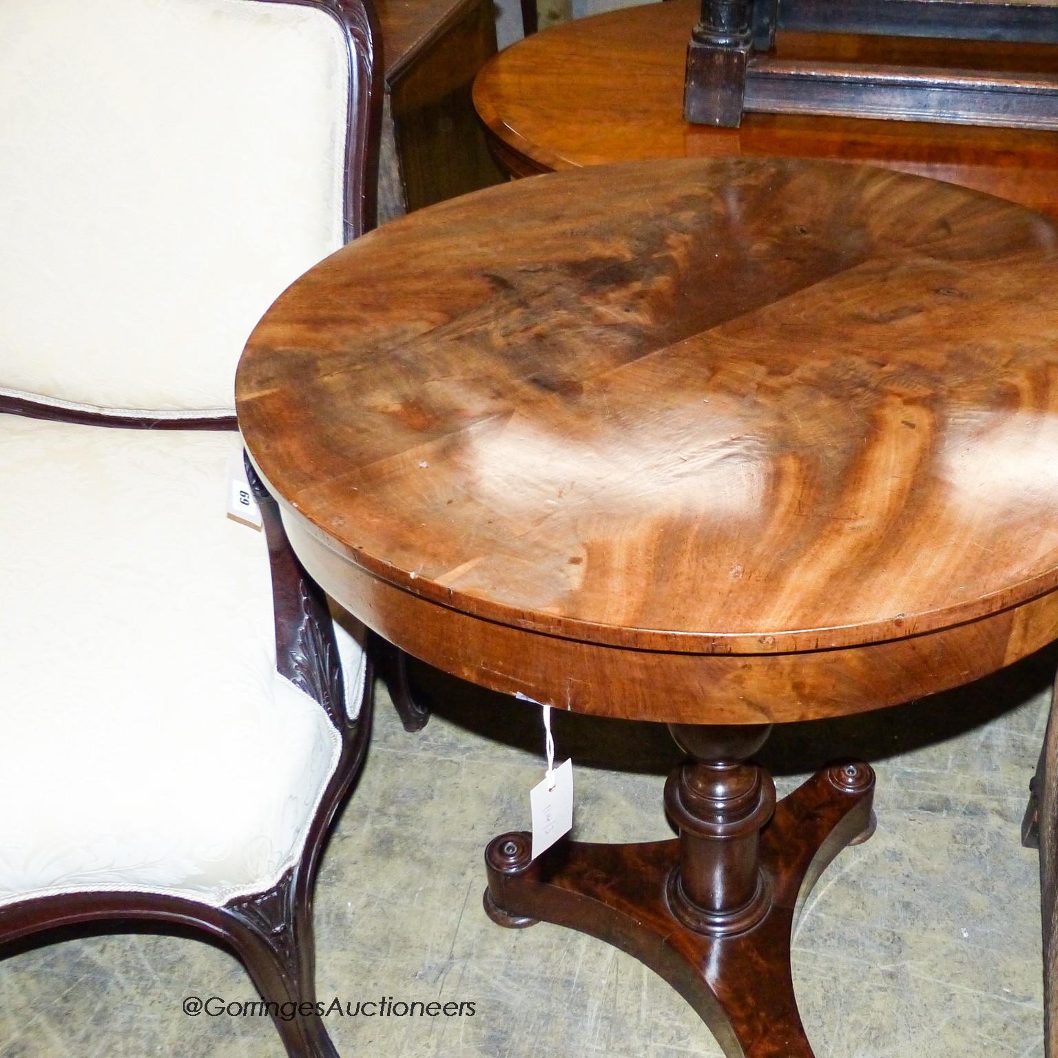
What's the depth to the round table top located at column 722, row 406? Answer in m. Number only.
1.226

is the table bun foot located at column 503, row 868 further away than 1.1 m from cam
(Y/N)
Y

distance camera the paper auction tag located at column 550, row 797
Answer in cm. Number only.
128.8

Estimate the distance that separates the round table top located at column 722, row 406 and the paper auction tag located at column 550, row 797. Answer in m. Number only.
0.313

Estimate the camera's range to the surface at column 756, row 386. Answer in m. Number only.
1.248

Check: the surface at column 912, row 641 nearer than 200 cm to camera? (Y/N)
Y

